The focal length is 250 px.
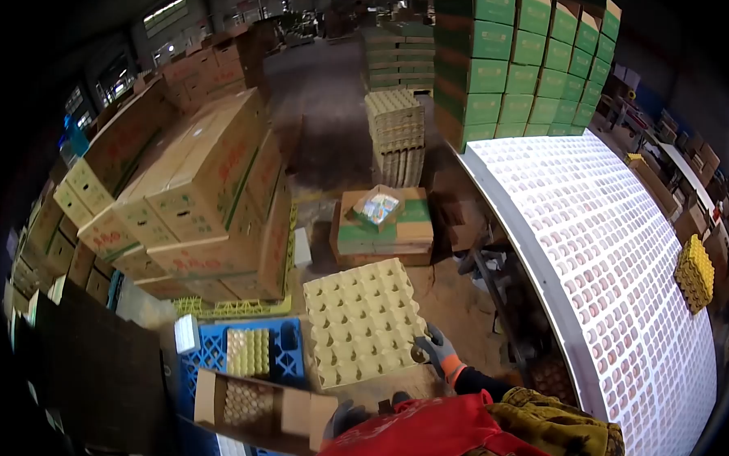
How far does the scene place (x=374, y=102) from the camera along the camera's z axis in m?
1.434

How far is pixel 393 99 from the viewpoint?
143.4 centimetres

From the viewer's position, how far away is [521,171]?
96.6cm

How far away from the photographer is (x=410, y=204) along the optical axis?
144.8 cm

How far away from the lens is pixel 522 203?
0.853 metres

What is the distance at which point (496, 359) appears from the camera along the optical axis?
124.7 centimetres

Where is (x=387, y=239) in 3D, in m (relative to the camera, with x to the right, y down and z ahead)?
(0.124, 0.059, 1.335)

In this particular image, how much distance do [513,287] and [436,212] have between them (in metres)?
0.751

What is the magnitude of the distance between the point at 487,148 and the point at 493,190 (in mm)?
254

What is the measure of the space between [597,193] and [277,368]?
6.644 ft

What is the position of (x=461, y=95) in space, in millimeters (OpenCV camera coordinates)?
(405, -575, 910)

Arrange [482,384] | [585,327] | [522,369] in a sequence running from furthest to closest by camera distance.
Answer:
[482,384] → [522,369] → [585,327]

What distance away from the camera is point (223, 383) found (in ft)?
3.519

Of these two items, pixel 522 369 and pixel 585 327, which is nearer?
pixel 585 327

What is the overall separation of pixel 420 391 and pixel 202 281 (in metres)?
1.460

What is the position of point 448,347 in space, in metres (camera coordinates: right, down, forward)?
(0.180, 0.261, 0.478)

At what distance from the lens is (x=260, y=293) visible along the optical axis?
1.440 m

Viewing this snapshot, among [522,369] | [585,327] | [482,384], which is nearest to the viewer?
[585,327]

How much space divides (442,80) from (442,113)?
0.183m

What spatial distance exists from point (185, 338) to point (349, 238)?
1.397 m

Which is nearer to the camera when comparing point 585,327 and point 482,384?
point 585,327

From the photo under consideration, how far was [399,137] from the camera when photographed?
1.494 m
